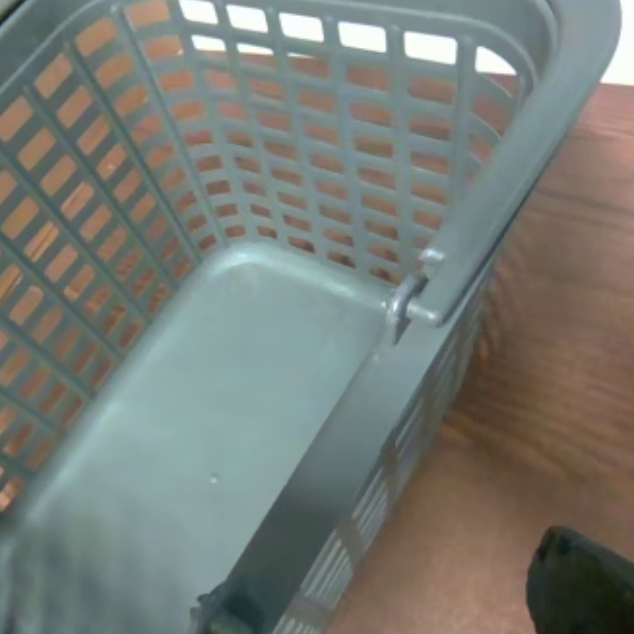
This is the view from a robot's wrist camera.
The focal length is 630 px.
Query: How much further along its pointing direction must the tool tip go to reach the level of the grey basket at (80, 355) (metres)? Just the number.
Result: 0.341
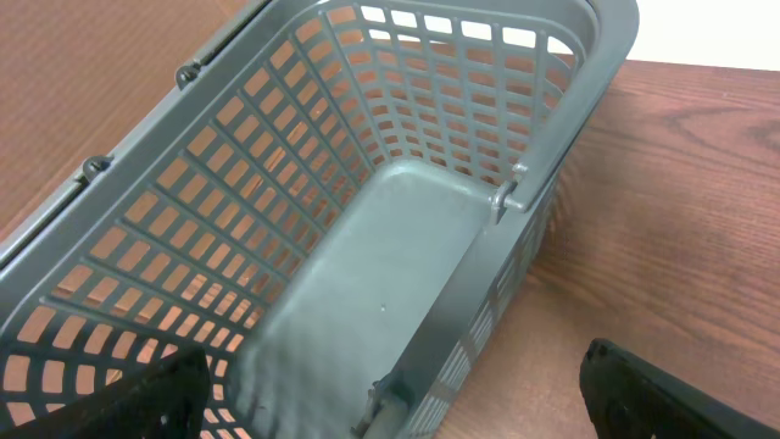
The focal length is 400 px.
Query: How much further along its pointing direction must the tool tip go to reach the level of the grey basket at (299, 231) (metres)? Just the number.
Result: 0.341
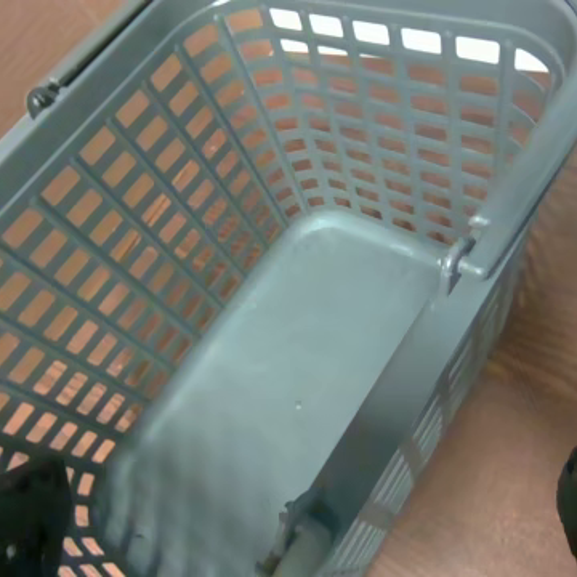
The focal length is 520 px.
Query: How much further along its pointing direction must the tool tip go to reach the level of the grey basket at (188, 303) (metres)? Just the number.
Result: 0.344
